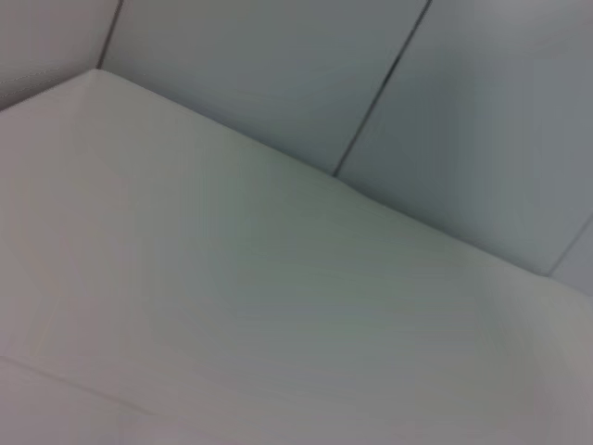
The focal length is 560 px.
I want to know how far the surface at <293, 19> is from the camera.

0.797 m, roughly.

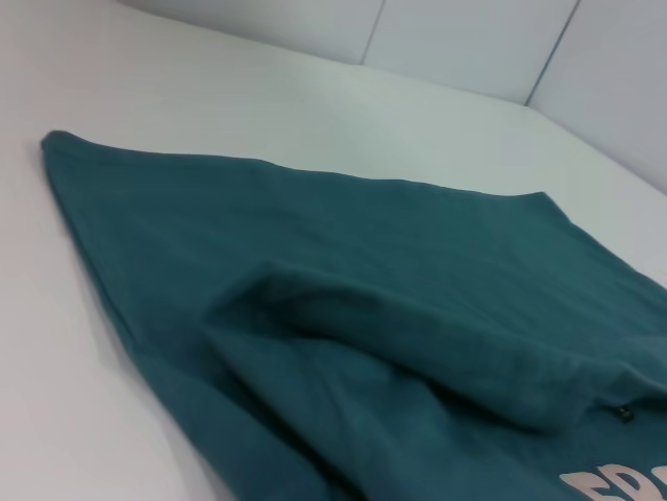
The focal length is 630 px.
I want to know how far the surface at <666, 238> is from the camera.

0.795 m, roughly.

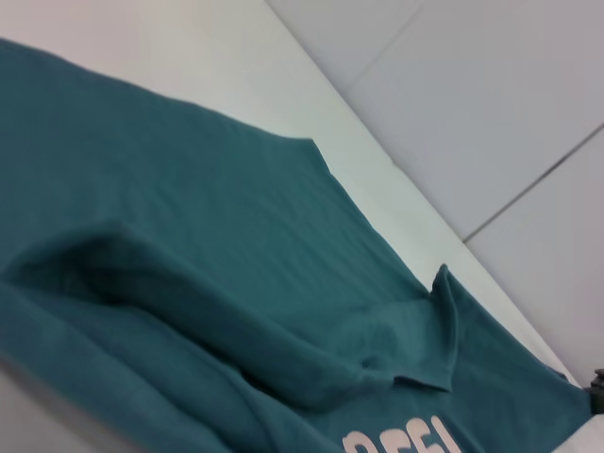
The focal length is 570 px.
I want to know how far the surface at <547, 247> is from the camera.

0.923 m, roughly.

